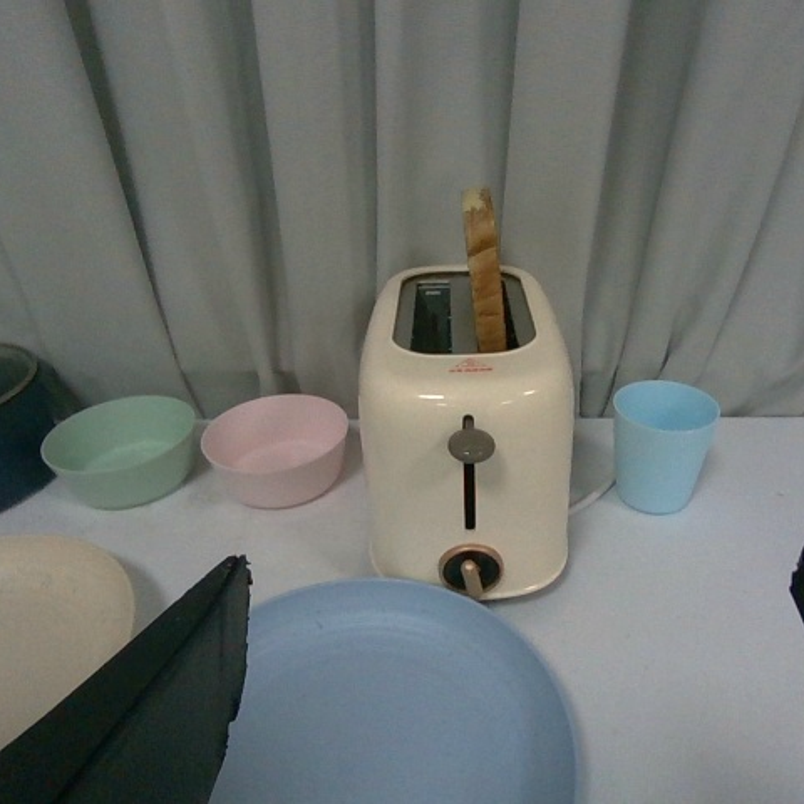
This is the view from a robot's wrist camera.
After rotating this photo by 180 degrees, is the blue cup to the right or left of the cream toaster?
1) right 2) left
2
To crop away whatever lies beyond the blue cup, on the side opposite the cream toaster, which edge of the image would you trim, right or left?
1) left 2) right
2
